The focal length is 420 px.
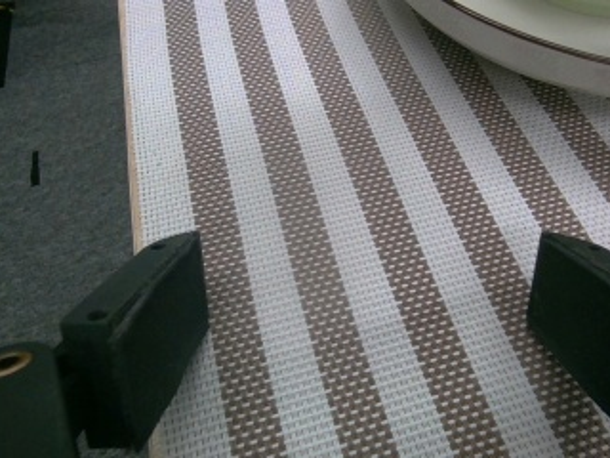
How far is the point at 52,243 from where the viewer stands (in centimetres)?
85.9

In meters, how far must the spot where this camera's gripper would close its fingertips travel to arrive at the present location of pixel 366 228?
0.008

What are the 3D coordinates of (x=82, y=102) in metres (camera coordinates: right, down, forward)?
(-0.545, -0.312, 1.041)

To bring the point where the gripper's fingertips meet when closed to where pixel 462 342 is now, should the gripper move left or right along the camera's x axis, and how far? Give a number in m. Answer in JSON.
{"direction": "right", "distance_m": 0.022}

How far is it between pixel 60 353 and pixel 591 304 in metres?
0.085

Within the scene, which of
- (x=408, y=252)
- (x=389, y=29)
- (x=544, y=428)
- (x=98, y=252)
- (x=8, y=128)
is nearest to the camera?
(x=544, y=428)

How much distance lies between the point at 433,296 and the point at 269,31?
11.2 centimetres

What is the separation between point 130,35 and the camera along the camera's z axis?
154mm

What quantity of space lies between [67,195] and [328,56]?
925 mm

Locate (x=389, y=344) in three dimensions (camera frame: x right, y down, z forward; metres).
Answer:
(0.021, 0.028, 0.099)

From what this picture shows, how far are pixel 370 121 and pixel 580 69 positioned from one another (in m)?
0.058

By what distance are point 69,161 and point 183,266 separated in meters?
1.021

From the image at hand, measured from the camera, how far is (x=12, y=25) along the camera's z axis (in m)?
1.192

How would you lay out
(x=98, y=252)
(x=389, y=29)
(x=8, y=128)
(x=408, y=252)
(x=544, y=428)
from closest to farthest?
(x=544, y=428), (x=408, y=252), (x=389, y=29), (x=98, y=252), (x=8, y=128)

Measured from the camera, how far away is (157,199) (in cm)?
12.1

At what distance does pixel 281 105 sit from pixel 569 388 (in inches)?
4.40

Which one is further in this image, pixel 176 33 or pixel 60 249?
pixel 60 249

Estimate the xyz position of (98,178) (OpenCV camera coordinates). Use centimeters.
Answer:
(-45.3, -11.1, 92.9)

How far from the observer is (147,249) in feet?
0.281

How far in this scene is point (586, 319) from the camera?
67 millimetres

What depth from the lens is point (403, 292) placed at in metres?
0.104

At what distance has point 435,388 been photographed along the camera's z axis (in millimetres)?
93

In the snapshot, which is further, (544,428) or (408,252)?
(408,252)

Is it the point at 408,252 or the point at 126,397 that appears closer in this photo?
the point at 126,397

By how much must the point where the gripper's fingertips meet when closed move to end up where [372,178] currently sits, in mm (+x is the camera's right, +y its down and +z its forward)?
(4, -22, 8)

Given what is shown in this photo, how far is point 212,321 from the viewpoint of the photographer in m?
0.104

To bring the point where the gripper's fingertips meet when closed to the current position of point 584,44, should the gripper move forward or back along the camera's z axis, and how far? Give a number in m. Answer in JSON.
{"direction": "forward", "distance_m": 0.024}
